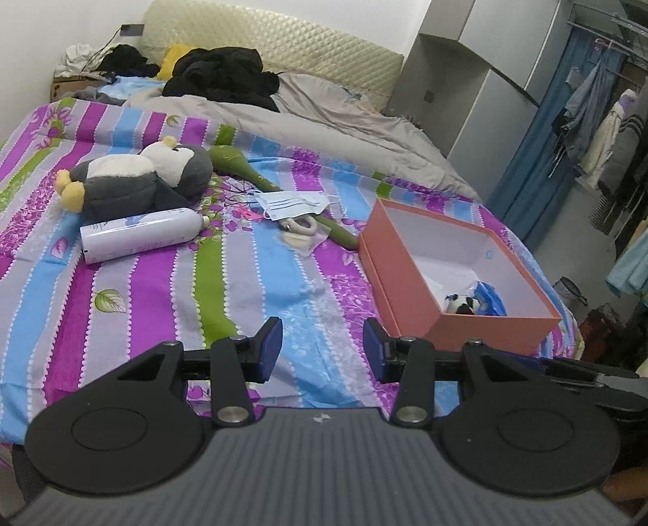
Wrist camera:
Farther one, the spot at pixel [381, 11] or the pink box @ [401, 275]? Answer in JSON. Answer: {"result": "spot at pixel [381, 11]"}
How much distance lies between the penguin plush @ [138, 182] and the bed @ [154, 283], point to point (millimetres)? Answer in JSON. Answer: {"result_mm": 190}
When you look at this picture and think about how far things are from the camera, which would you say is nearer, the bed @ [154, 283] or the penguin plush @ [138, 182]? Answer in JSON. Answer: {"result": "bed"}
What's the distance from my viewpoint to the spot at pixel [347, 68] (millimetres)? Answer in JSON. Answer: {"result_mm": 1852}
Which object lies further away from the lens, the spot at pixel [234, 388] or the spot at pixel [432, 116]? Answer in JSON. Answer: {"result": "spot at pixel [432, 116]"}
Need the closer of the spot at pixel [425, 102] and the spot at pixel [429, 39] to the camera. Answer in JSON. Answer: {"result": "spot at pixel [429, 39]"}
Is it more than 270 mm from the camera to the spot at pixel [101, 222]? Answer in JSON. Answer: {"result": true}
